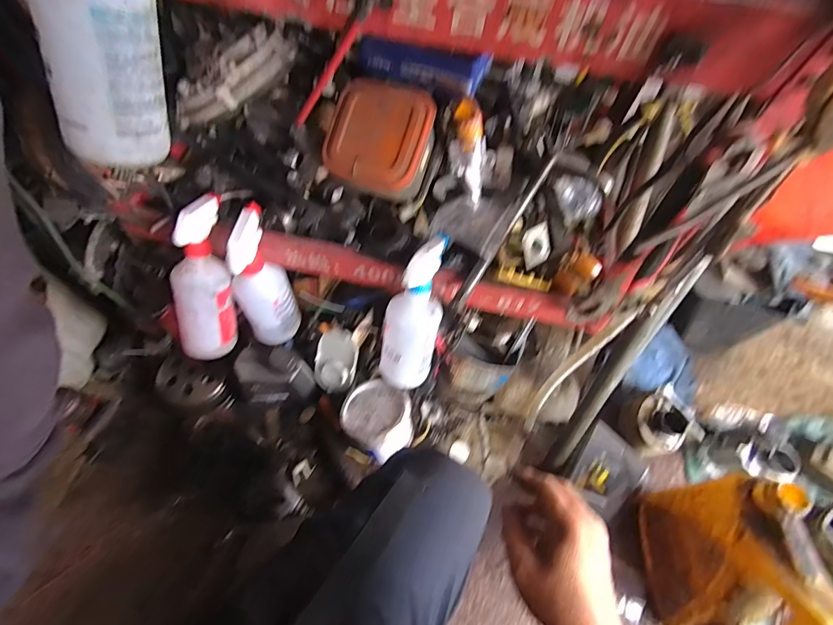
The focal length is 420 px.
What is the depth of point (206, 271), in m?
0.527
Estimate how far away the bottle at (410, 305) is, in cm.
54.5
